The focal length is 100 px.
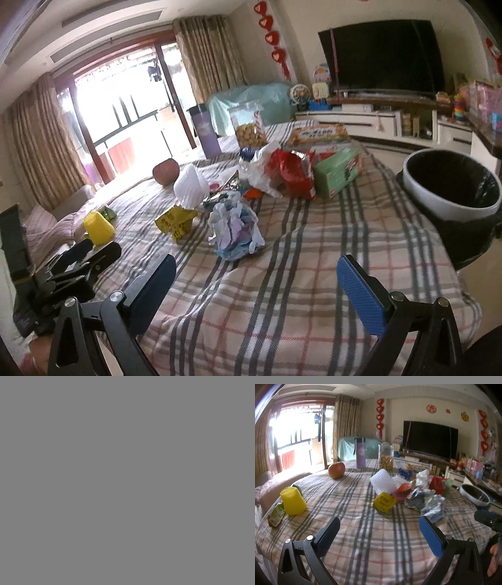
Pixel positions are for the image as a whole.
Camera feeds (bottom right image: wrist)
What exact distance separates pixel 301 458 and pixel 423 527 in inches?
151.10

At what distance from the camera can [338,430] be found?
193.0 centimetres

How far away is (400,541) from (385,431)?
252.0 cm

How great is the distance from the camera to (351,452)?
199.2cm

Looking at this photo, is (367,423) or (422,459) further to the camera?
(367,423)

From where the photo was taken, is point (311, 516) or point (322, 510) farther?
point (322, 510)

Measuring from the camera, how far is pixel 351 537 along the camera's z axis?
171 mm

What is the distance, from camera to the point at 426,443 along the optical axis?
1.600 meters

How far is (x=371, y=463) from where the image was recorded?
67.1cm

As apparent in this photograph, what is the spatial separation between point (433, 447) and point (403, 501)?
1.861 meters

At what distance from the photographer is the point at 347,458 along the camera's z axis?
6.879 ft

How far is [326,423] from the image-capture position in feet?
6.539

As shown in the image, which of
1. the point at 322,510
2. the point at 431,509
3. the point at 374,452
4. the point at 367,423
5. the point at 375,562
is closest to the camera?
the point at 375,562

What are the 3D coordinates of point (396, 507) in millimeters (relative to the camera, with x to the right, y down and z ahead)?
(45, 49, 263)

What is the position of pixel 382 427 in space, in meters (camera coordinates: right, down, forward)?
(0.070, -1.589, 2.072)

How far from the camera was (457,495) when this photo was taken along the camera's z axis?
305 mm

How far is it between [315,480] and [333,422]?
2324 millimetres
